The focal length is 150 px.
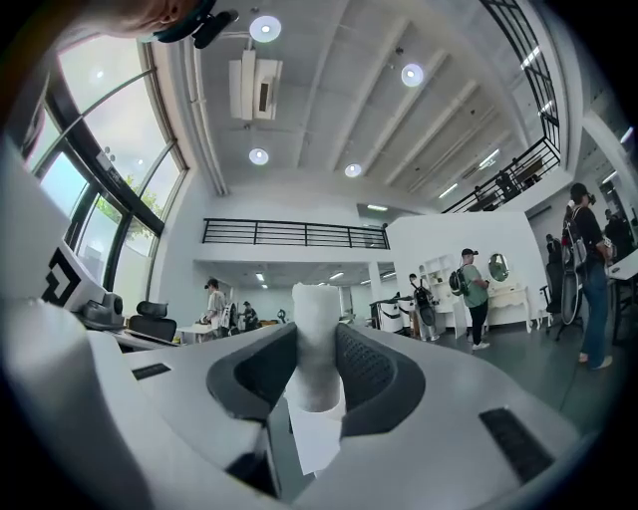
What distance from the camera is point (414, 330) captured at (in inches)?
123.30

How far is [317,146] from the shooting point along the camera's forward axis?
455.5cm

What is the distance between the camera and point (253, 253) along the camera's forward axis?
374.9cm

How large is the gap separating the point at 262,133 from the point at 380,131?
385.0cm

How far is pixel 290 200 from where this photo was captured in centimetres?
479.1

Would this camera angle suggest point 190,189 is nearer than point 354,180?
Yes

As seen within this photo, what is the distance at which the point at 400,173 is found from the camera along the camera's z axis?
562.6 cm

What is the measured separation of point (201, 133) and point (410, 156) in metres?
6.656

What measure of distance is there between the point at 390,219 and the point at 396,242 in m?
3.312

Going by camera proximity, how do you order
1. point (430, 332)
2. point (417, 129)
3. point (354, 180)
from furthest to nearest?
point (354, 180) > point (417, 129) > point (430, 332)

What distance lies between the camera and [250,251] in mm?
3747

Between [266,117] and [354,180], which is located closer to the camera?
[266,117]

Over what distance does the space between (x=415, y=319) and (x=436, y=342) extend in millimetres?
868

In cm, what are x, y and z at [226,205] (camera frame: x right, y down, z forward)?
(-290.7, -145.7, 417.0)

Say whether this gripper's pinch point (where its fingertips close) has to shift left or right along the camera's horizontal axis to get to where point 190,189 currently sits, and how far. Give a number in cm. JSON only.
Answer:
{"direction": "left", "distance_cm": 309.8}

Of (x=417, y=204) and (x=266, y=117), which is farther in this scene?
(x=417, y=204)

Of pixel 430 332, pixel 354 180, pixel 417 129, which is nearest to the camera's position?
pixel 430 332

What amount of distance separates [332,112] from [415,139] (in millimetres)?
3185

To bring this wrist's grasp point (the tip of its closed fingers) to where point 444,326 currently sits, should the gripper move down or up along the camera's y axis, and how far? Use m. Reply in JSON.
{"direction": "down", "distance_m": 1.746}

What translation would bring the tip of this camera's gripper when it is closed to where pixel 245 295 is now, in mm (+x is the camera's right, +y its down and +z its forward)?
(-3730, 2138, 6904)

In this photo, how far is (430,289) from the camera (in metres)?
3.276

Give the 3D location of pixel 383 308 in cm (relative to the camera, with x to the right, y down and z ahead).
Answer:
(159.7, 141.2, 348.1)

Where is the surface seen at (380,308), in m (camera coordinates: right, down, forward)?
(1.536, 1.426, 3.529)

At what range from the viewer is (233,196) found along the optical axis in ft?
14.131

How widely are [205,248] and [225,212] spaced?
1314 millimetres

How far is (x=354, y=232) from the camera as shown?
5110mm

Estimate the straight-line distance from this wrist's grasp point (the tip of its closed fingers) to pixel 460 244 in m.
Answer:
4.130
